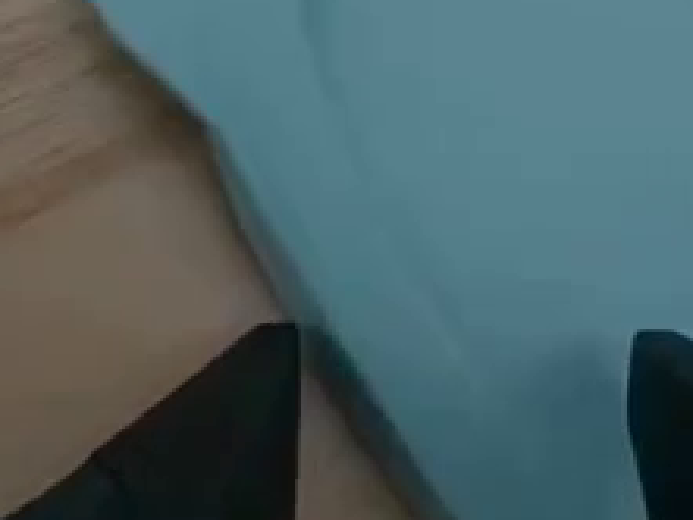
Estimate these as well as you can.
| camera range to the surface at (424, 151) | 11.0 cm |
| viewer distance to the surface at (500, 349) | 11.0 cm |
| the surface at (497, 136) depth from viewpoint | 11.3 cm |
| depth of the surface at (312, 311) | 10.6 cm |
